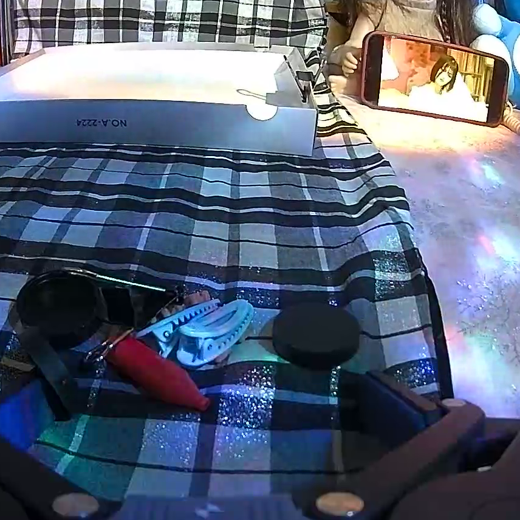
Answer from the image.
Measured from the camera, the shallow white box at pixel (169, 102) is 29 centimetres away.
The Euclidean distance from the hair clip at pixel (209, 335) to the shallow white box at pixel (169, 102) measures 19 centimetres.
